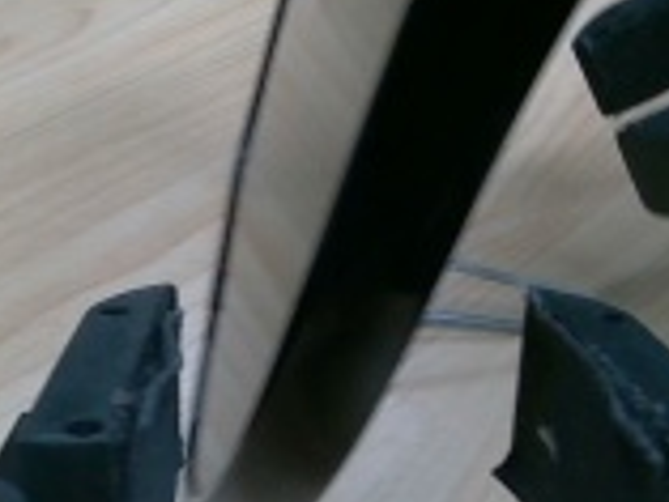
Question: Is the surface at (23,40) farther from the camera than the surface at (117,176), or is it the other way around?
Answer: the surface at (23,40)

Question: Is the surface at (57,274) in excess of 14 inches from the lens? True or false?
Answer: false

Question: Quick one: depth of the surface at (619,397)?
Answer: 3.2 inches

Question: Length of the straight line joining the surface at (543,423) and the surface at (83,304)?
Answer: 5.4 inches

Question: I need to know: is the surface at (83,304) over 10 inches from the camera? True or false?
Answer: false

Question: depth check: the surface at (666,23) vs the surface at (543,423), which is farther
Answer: the surface at (666,23)

